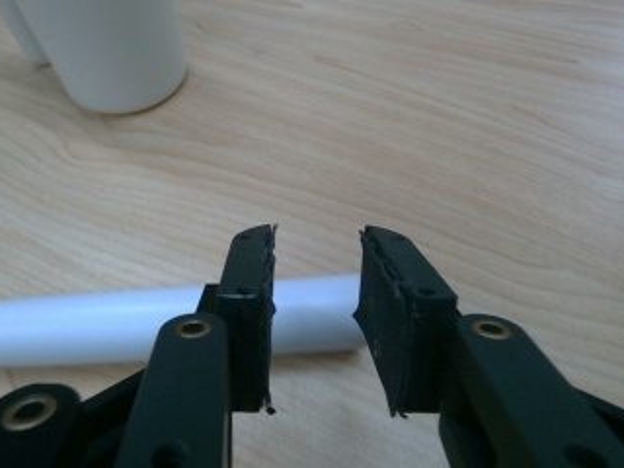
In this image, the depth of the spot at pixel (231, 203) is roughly one hundred ninety-three millimetres.
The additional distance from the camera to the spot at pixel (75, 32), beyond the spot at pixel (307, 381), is forty-one millimetres.
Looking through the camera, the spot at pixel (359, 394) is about one hundred forty-four millimetres away.
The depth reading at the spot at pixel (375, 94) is two hundred forty millimetres.
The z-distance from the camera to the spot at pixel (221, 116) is two hundred twenty-nine millimetres.
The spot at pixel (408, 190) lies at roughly one hundred ninety-nine millimetres from the camera.
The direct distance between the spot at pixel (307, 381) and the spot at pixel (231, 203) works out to eighty-seven millimetres.
